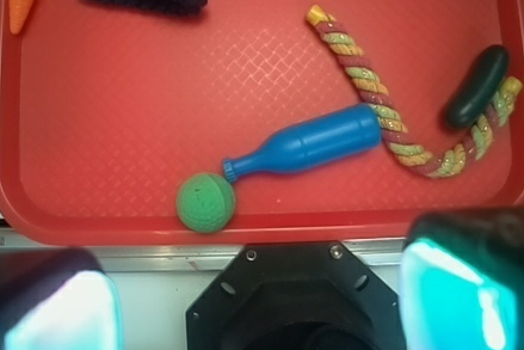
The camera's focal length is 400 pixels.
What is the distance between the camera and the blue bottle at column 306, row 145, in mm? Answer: 263
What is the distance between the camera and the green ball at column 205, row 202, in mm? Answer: 257
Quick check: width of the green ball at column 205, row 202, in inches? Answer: 1.5
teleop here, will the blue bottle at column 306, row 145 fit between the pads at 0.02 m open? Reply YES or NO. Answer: NO.
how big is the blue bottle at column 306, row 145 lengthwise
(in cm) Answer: 11.0
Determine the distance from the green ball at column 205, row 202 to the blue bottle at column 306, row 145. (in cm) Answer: 7.6
